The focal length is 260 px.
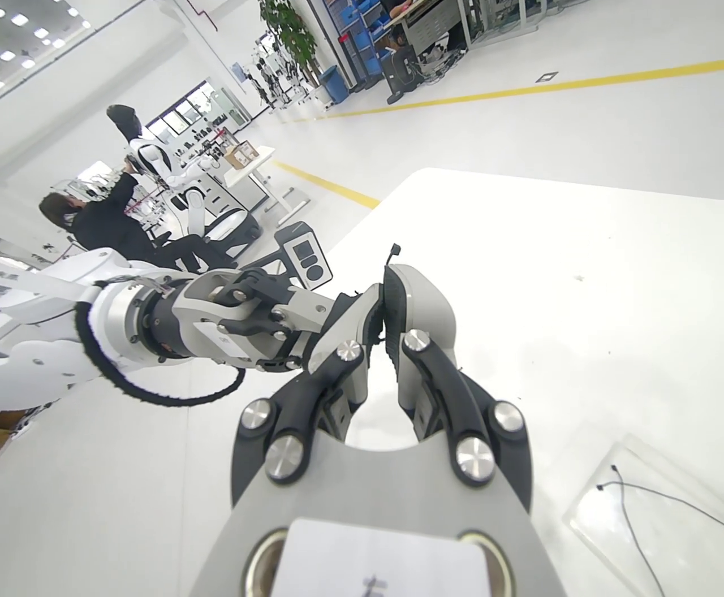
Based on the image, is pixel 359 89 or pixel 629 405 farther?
pixel 359 89

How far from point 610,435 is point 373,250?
0.49m

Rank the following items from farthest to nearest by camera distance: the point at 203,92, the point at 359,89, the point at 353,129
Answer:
the point at 203,92
the point at 359,89
the point at 353,129

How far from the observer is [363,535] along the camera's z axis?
0.05 m

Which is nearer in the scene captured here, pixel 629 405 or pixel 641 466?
pixel 641 466

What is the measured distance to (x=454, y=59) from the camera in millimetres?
3352

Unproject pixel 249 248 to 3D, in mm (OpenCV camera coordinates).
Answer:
(-1547, -354, 2897)

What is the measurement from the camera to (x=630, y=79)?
1555mm

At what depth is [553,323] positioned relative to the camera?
0.33 metres

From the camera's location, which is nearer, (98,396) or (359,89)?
(98,396)

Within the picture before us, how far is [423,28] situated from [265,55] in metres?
4.25

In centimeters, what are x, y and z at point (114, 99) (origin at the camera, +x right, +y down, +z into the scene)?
(-525.8, -351.5, 490.3)

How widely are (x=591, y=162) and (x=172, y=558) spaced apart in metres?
2.77

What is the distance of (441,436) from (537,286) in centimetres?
37.0

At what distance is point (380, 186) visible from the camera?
7.580ft

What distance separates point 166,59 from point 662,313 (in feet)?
27.24

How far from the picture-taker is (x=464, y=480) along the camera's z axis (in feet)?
0.18

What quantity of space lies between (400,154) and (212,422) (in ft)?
8.57

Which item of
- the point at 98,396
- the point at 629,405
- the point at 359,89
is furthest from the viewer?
the point at 359,89

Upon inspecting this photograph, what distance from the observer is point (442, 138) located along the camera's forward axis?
2286 millimetres

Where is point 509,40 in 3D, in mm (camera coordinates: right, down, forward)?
(1428, -2697, 2856)

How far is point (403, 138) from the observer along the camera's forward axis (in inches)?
106.88

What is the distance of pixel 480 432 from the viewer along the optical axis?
6.2 cm
